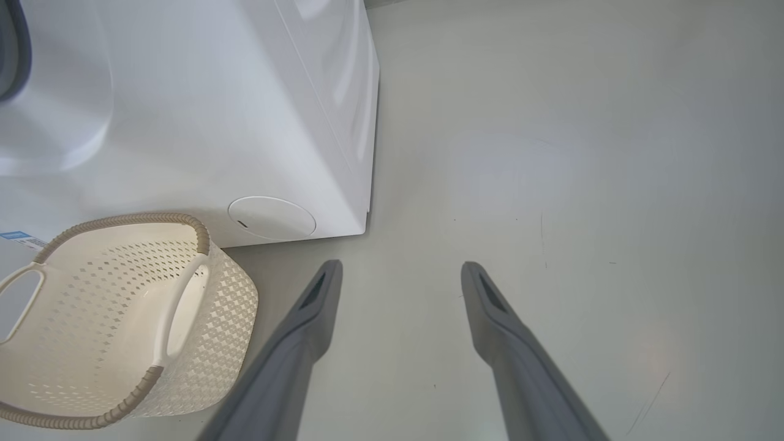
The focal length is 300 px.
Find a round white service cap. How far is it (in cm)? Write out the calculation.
Location: (271, 218)
Edges: (228, 211), (315, 225)
Size in pixels = sqrt((315 - 228)**2 + (225 - 211)**2) = 88 px
Real size ~ 10.8 cm
Depth = focal length * real size / size in pixels = 300 * 10.8 / 88 = 36.8 cm
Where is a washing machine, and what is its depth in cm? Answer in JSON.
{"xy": [214, 122], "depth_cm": 25.5}
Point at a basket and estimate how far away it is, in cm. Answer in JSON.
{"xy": [122, 222], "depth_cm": 37.7}
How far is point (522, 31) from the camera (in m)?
0.61
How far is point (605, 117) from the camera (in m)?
0.45
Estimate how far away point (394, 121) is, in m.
0.55
